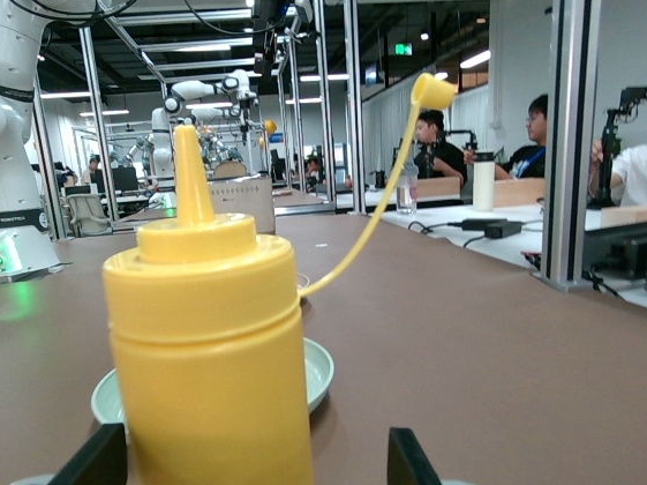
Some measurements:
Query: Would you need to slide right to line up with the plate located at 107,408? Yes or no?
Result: no
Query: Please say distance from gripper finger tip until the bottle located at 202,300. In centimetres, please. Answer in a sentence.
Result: The gap between the jaw tips and the bottle located at 202,300 is about 7.4 centimetres.
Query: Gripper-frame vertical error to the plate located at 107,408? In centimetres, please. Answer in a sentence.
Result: The TCP, moving up or down in the gripper frame to center on the plate located at 107,408, needs to go 6.4 centimetres down.
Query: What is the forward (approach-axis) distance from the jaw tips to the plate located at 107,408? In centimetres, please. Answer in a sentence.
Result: In the pointing direction, the distance still to close between the jaws and the plate located at 107,408 is 17.6 centimetres.
